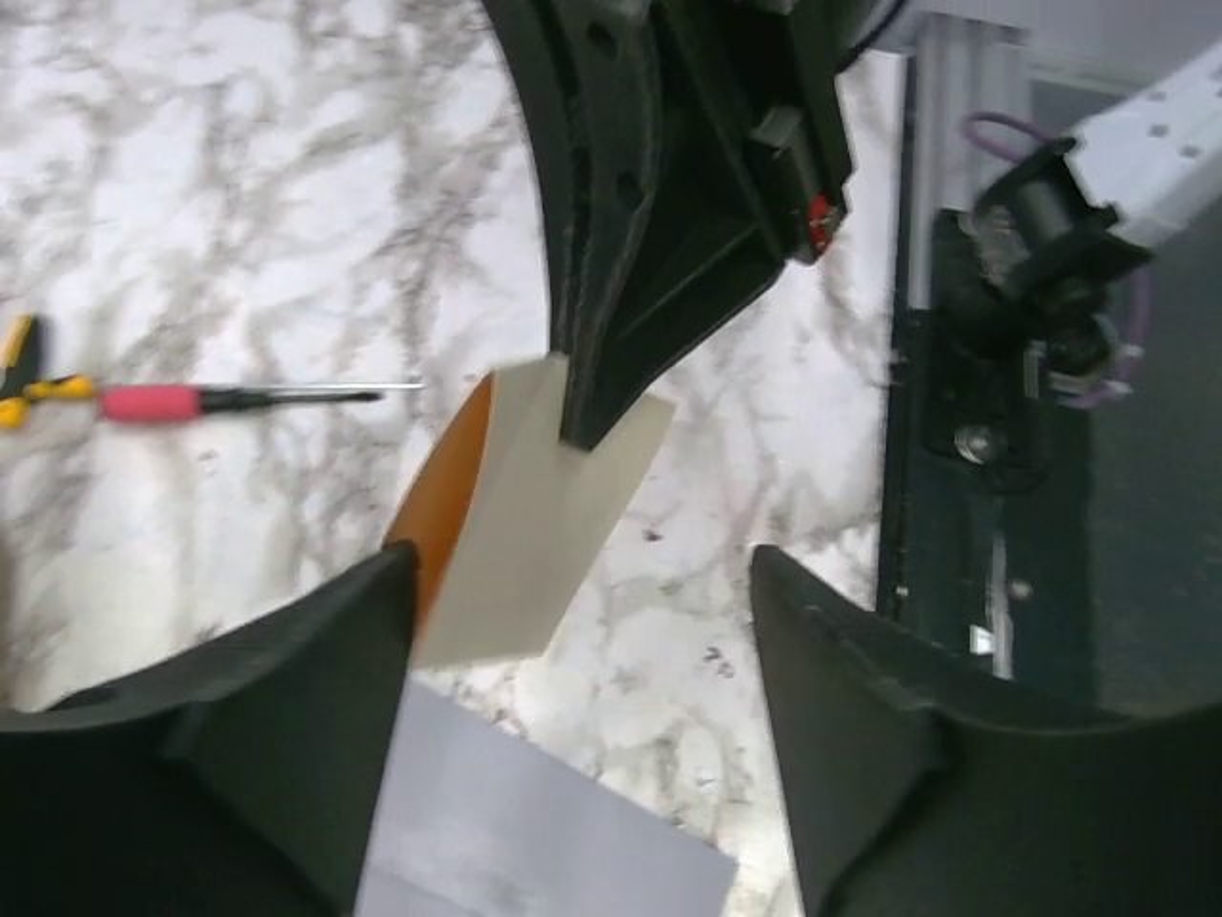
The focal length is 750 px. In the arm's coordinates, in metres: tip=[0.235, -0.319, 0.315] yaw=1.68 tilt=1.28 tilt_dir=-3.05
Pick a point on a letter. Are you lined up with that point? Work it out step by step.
Letter: pixel (545, 516)
Where the gripper would land if it went straight down: (575, 709)
Gap right in the picture: about -0.011 m
Gap up in the picture: about 0.032 m
Picture right, in the arm's axes = (cos(yaw), sin(yaw)) = (cos(1.68), sin(1.68)) = (-0.109, 0.994)
Picture up, in the arm's axes = (-sin(yaw), cos(yaw)) = (-0.994, -0.109)
Move = gap right * picture right + gap up * picture up = -0.011 * (-0.109, 0.994) + 0.032 * (-0.994, -0.109) = (-0.031, -0.014) m
Goal = tip + move = (0.235, -0.319) + (-0.031, -0.014) = (0.204, -0.333) m
Distance to move = sqrt((-0.031)^2 + (-0.014)^2) = 0.034 m
Lined up (within 0.02 m)? 0.034 >= 0.02, so no
